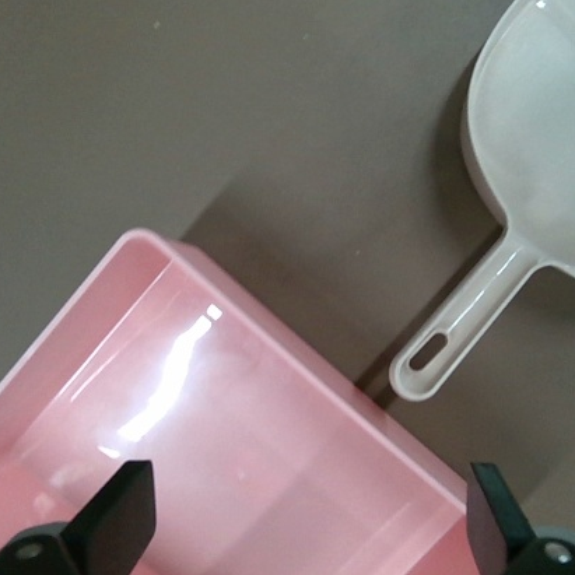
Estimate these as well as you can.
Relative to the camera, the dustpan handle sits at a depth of 13.7 inches.
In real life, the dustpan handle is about 5.0 inches long.
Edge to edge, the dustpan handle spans 1.2 inches.
